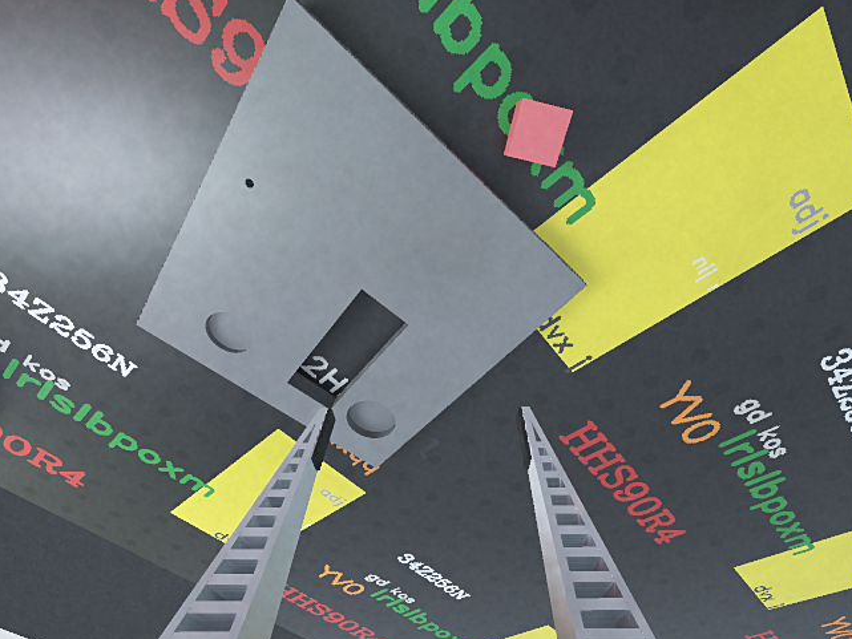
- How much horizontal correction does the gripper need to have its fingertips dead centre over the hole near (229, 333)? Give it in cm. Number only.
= 13.5
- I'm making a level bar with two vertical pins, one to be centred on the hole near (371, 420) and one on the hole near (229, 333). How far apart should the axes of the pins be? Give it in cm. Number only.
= 10.7
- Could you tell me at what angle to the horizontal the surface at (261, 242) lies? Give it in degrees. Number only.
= 0
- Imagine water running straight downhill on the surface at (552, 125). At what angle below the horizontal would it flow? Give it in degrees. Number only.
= 0
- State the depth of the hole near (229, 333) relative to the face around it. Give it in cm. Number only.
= 0.4
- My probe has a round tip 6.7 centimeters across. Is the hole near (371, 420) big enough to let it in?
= No.
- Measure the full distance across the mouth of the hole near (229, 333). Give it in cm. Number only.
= 2.9
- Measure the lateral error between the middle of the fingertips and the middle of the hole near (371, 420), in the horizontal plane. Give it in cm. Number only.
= 9.4
